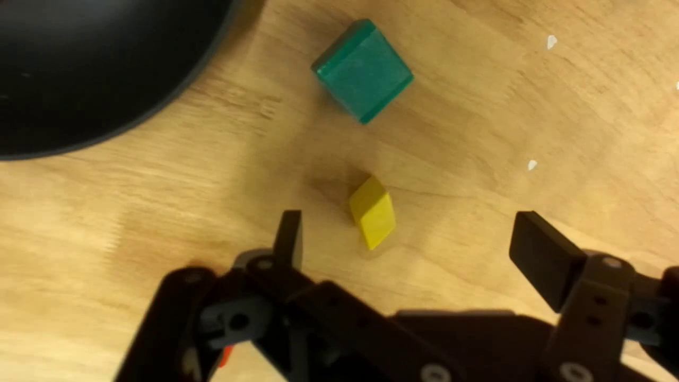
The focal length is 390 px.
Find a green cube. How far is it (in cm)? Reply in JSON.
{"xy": [364, 73], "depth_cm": 17.4}
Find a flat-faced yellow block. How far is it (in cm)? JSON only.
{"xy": [371, 206], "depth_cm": 20.7}
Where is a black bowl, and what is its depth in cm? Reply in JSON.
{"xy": [102, 57], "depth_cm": 16.3}
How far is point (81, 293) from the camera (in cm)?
21.7
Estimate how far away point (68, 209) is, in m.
0.198
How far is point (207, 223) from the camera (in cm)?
21.5
